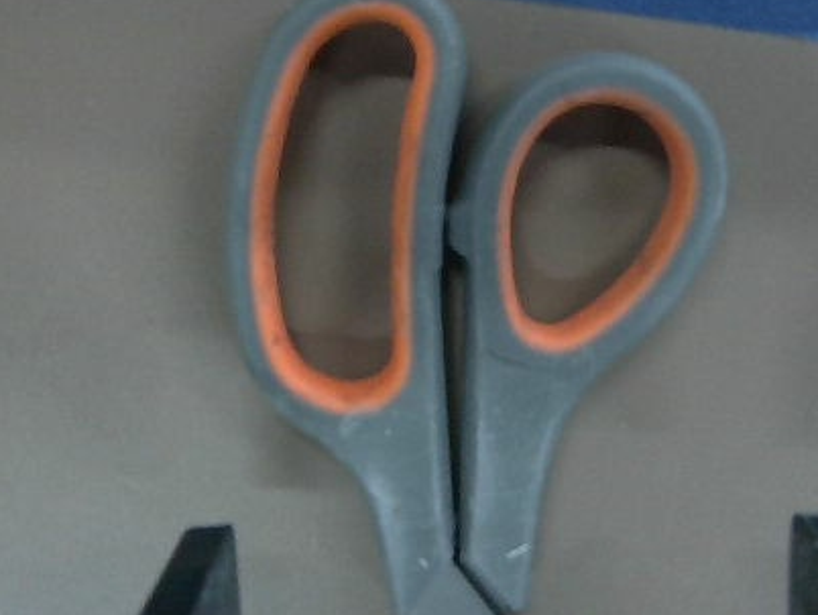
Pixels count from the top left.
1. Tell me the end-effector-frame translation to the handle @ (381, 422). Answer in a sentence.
Relative to the gripper's fingertips, the handle @ (381, 422) is positioned 21mm to the left, 23mm up and 5mm back.
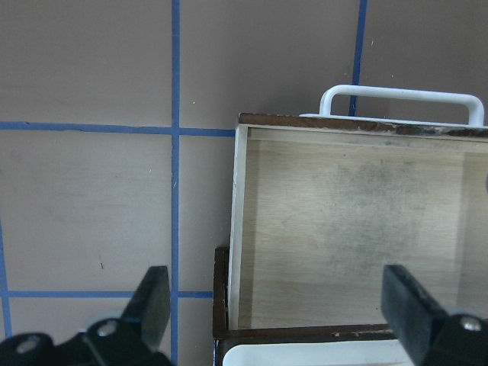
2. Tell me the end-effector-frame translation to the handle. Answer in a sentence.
Relative to the gripper's fingertips, the handle is positioned 202mm to the right, 76mm up and 216mm forward.
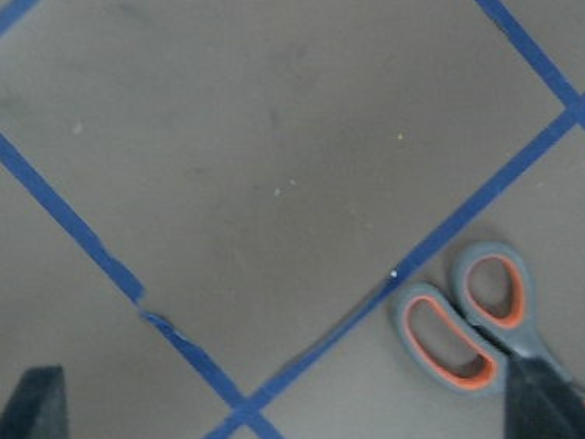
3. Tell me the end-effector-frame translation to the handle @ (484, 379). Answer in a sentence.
Relative to the gripper's fingertips, the handle @ (484, 379) is positioned 123mm to the right, 105mm down and 216mm forward.
